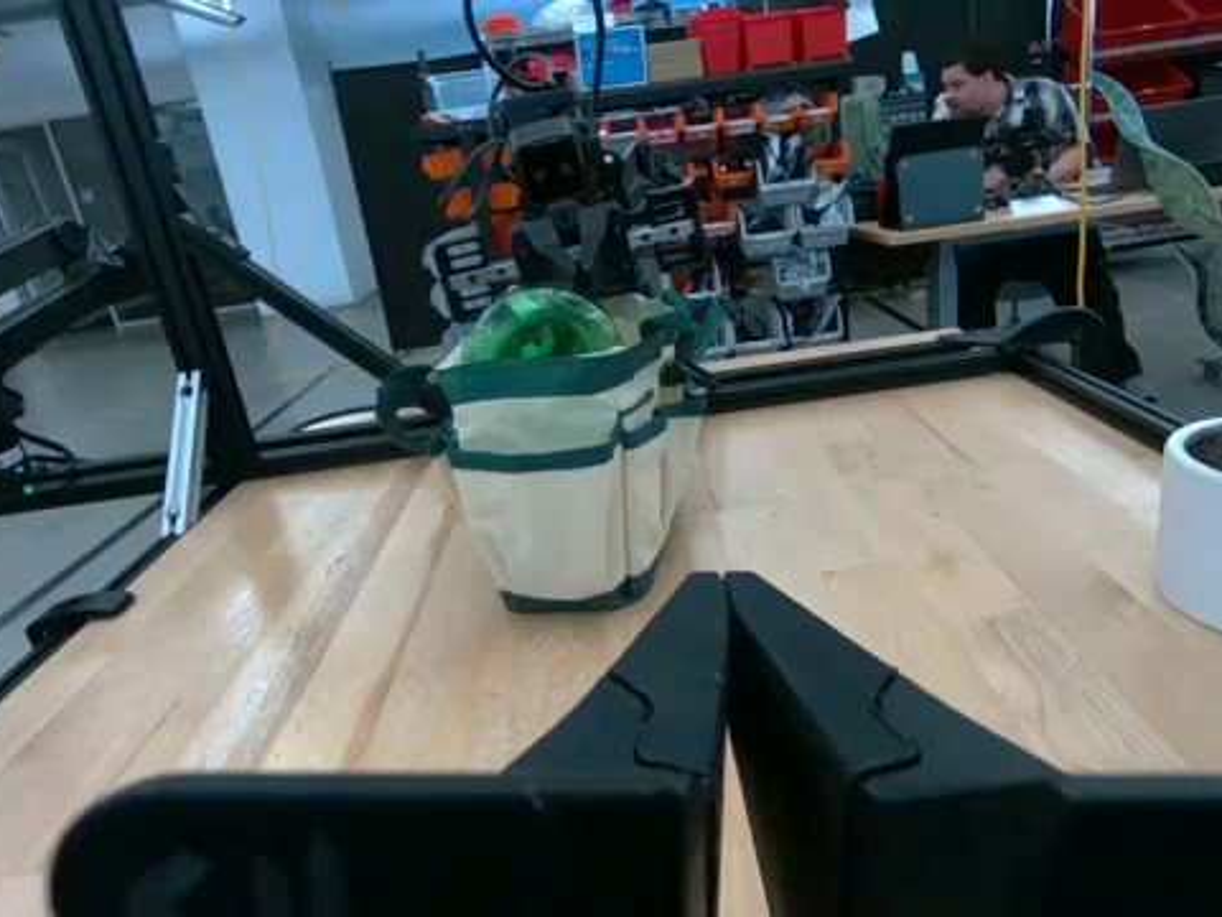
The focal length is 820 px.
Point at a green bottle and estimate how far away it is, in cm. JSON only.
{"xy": [540, 322], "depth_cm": 43.1}
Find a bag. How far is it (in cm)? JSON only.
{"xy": [563, 444], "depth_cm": 41.7}
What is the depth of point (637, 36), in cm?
211.4
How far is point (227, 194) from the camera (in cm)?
495.3
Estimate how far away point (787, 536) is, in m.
0.518
